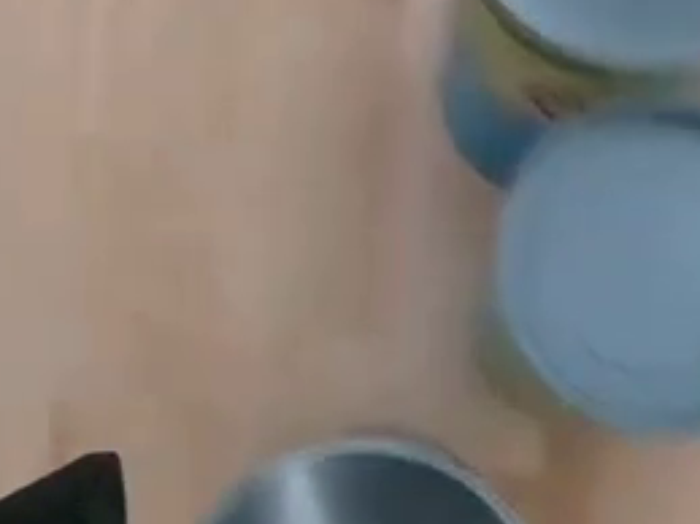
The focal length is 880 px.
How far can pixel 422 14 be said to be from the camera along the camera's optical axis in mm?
258

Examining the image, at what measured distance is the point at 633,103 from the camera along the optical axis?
173mm

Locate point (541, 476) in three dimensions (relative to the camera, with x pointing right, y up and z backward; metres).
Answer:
(0.052, -0.058, -0.233)

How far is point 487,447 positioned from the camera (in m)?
0.235

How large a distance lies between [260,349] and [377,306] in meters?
0.034

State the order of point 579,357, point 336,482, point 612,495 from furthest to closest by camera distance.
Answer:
point 612,495 > point 579,357 > point 336,482

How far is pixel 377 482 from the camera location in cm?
14.5

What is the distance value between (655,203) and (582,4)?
40 mm

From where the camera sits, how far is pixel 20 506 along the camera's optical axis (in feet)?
0.284

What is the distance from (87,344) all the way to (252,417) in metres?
0.051

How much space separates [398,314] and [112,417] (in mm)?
84

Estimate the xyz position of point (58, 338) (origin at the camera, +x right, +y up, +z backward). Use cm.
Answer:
(-8.2, -2.2, -24.5)

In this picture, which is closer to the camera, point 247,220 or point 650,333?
point 650,333

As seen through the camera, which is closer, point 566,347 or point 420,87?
point 566,347

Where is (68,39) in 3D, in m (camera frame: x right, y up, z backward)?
(-0.082, 0.065, -0.262)

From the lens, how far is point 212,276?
0.247m

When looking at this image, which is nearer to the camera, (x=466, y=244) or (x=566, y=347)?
(x=566, y=347)

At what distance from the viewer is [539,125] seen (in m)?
0.195

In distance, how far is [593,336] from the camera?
166 millimetres

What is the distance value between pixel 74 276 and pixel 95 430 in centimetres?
4.4

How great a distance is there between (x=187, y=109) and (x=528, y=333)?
0.439ft

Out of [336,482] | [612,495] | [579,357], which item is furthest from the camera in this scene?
[612,495]

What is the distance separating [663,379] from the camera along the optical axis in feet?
0.537
